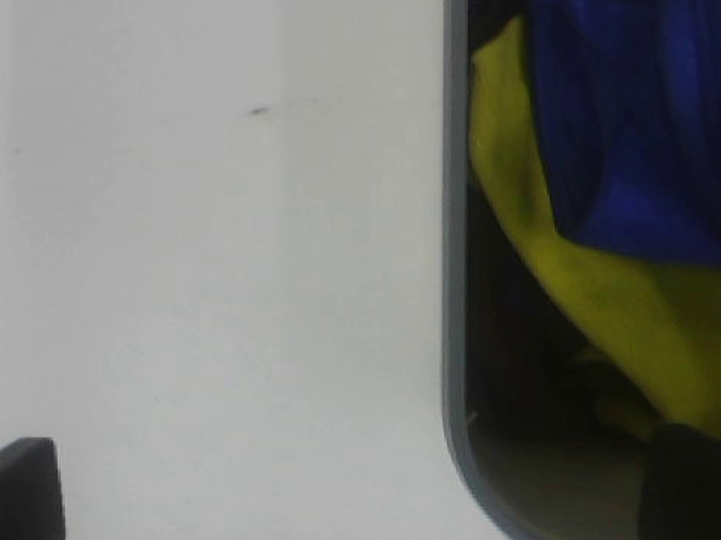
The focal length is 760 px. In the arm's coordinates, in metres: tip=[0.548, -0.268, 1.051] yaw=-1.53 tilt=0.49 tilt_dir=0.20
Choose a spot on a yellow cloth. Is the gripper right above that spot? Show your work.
Yellow cloth: at (618, 301)
Spot straight below the gripper: (375, 409)
Offset right in the image ~ 0.110 m
Offset up in the image ~ 0.053 m
Image right, in the arm's axes = (cos(yaw), sin(yaw)) = (cos(-1.53), sin(-1.53)) = (0.041, -0.999)
Image up, in the arm's axes = (-sin(yaw), cos(yaw)) = (0.999, 0.041)
Move = offset right * image right + offset up * image up = 0.110 * (0.041, -0.999) + 0.053 * (0.999, 0.041) = (0.057, -0.108) m
New position = tip + move = (0.548, -0.268) + (0.057, -0.108) = (0.605, -0.376) m
Length of the move = sqrt(0.057**2 + (-0.108)**2) = 0.122 m
Lined up (within 0.02 m)? 0.122 >= 0.02, so no
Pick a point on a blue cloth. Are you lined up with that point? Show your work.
Blue cloth: at (664, 105)
Spot straight below the gripper: (375, 409)
Offset right in the image ~ 0.127 m
Offset up in the image ~ 0.137 m
Image right, in the arm's axes = (cos(yaw), sin(yaw)) = (cos(-1.53), sin(-1.53)) = (0.041, -0.999)
Image up, in the arm's axes = (-sin(yaw), cos(yaw)) = (0.999, 0.041)
Move = offset right * image right + offset up * image up = 0.127 * (0.041, -0.999) + 0.137 * (0.999, 0.041) = (0.142, -0.121) m
New position = tip + move = (0.548, -0.268) + (0.142, -0.121) = (0.690, -0.389) m
Length of the move = sqrt(0.142**2 + (-0.121)**2) = 0.187 m
Lined up (within 0.02 m)? 0.187 >= 0.02, so no
